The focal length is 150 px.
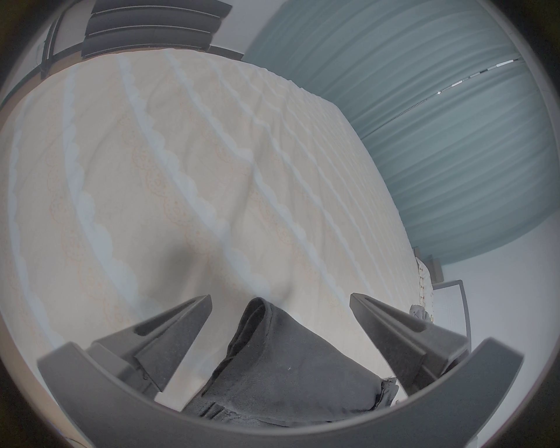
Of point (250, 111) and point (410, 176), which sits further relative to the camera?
point (410, 176)

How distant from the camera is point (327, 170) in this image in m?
0.297

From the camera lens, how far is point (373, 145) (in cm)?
111.0

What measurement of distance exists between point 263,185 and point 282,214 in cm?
3.9

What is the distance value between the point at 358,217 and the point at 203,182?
324mm

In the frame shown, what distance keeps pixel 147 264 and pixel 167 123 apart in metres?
0.135

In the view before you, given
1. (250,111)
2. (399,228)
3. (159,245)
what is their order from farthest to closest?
(399,228), (250,111), (159,245)

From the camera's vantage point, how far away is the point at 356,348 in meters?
0.189

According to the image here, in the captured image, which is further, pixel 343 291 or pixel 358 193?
pixel 358 193

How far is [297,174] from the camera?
0.719 ft

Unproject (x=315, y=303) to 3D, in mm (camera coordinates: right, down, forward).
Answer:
(42, 93, 163)

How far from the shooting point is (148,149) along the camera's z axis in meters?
0.096

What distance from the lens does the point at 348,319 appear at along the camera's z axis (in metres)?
0.194

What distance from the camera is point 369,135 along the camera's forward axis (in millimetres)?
1084

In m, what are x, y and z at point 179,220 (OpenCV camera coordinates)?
(-0.075, -0.003, 0.102)

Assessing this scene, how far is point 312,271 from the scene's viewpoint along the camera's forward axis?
17.5 cm

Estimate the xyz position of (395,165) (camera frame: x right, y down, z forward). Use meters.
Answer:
(1.024, -0.520, 1.082)

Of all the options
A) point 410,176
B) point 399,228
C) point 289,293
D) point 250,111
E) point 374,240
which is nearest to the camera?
point 289,293

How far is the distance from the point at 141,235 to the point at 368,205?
1.628 ft

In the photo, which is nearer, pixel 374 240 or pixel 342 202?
pixel 342 202

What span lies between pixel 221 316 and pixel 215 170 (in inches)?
5.03

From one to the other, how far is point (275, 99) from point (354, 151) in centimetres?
45.7

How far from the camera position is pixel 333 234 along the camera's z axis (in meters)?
0.230
